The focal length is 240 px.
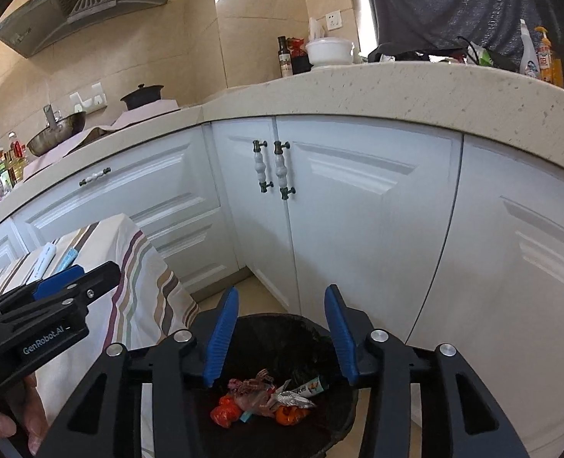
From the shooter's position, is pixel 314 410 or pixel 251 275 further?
pixel 251 275

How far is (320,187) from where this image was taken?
39.6 centimetres

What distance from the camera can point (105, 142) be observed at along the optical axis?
1.736 ft

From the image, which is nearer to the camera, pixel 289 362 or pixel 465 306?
pixel 465 306

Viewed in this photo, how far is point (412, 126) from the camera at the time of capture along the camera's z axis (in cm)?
21.0

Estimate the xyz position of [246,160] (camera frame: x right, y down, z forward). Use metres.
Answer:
(-0.092, -0.177, 0.592)

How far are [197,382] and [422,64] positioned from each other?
25.6cm

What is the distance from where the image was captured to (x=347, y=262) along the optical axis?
41.3cm

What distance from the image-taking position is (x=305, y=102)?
0.298 metres

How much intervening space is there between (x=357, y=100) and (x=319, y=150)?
0.135 metres

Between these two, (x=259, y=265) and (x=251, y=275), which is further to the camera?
(x=251, y=275)

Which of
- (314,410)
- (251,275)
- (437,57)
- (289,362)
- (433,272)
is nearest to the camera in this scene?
(433,272)

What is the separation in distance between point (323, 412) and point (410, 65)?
457 millimetres

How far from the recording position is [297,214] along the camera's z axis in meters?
0.498

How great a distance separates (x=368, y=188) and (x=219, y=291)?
2.888 ft

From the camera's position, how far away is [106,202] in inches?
23.97

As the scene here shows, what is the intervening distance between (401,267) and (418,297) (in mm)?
54

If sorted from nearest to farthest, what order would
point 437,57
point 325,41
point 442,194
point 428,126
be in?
point 428,126 → point 442,194 → point 437,57 → point 325,41

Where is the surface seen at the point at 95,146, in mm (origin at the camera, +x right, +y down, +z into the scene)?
(-557, -249, 513)

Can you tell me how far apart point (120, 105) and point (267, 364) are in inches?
51.25

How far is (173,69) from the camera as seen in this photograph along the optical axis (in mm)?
966

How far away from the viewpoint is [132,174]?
635 mm

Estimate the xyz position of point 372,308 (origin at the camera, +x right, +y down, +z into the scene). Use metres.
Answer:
(0.166, 0.145, 0.397)
